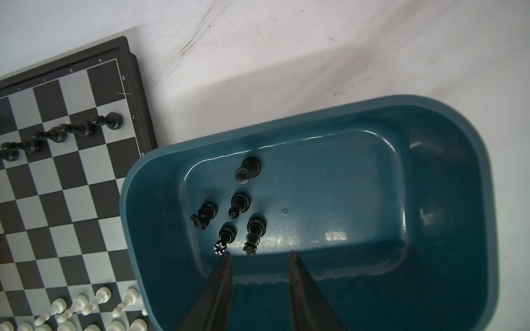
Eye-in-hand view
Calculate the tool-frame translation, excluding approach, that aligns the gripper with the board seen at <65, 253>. left: 22.5 centimeters / down: 10.7 centimeters
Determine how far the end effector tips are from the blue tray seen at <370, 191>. about 13.5 centimeters
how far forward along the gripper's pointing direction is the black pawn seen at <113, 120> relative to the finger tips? about 11.3 centimeters
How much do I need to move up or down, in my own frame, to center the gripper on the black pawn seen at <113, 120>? up: 3.7 centimeters
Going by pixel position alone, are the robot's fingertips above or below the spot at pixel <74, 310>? above
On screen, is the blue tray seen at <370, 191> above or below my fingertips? above
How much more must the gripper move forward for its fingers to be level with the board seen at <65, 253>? about 8.8 centimeters
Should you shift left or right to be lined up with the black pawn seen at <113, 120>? left
